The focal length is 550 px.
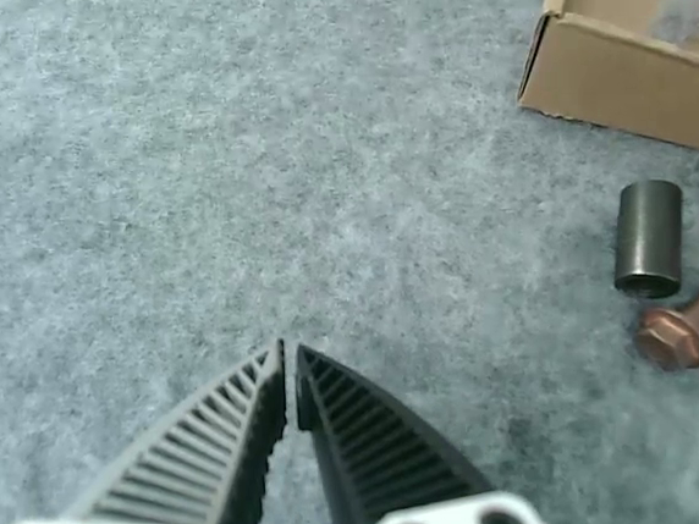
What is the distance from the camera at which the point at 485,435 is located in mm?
162

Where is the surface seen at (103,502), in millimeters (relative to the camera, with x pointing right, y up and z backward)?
(-38, -37, -84)

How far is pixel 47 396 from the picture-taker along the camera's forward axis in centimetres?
17.9

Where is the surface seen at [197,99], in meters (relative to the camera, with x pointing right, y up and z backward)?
(-0.061, 0.065, -0.223)

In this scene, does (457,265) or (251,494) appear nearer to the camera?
(251,494)

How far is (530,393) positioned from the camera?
0.547 feet

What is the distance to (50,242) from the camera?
0.203m

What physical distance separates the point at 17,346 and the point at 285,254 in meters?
0.097

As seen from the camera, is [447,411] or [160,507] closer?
[160,507]

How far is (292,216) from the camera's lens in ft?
0.650

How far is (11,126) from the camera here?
0.747 ft

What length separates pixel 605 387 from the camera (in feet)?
0.545

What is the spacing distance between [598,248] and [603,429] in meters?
0.059

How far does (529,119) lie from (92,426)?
0.186 meters

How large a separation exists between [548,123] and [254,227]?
0.377 ft

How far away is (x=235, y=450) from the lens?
95 millimetres

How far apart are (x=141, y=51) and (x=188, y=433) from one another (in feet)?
0.628

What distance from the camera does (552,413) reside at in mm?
164

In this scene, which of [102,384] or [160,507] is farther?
[102,384]

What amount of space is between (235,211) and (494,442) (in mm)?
117

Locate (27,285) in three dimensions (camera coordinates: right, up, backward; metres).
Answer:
(-0.115, -0.008, -0.197)
